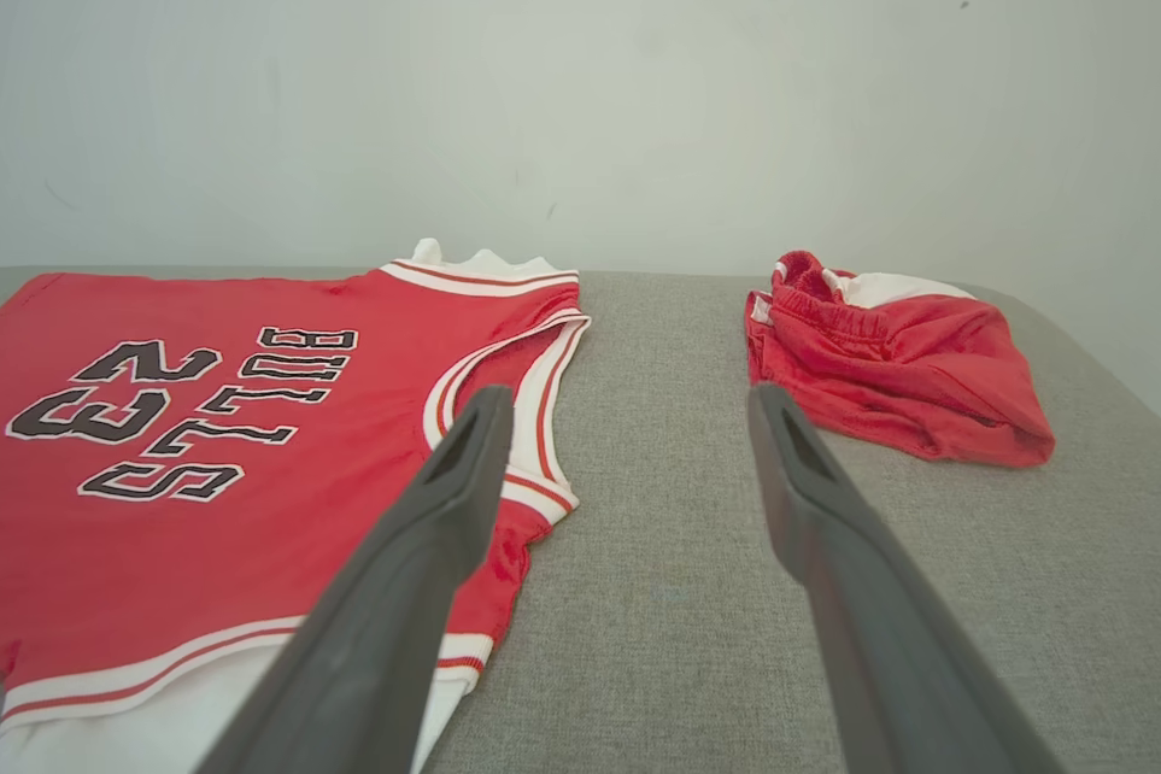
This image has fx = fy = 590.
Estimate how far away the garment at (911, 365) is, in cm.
32.0
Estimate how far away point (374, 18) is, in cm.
53.0
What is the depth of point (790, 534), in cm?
8.3
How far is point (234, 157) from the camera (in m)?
0.601
